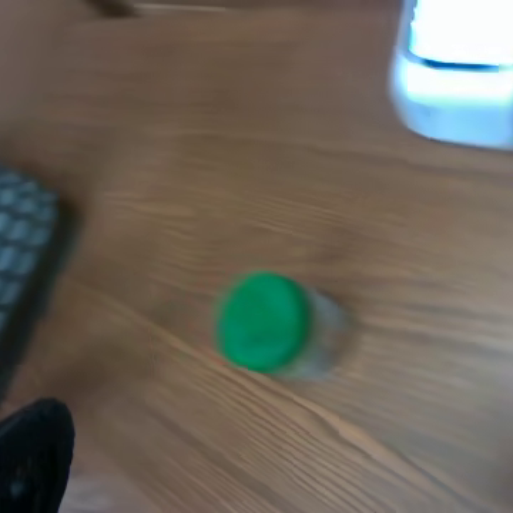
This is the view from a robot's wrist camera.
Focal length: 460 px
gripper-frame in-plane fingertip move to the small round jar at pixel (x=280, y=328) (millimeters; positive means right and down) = [-21, 93]
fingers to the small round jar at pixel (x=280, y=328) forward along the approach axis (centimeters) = 17.5
